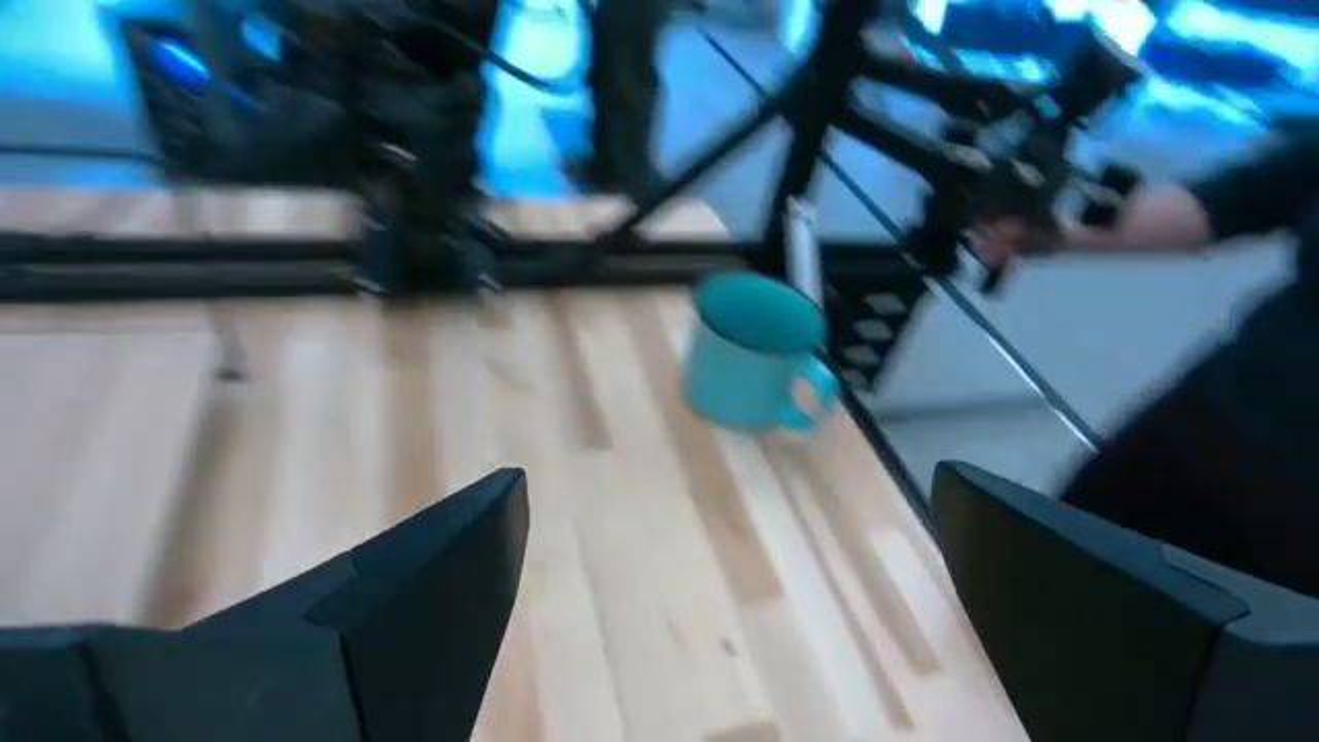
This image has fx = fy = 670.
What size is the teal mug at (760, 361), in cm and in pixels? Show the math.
Actual size ≈ 13.7 cm
Edges: (760, 275), (760, 429)
Size in pixels = 429 - 275 = 154 px
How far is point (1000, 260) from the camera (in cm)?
73.1
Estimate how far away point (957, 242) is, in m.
0.824
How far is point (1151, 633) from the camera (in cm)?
6.4
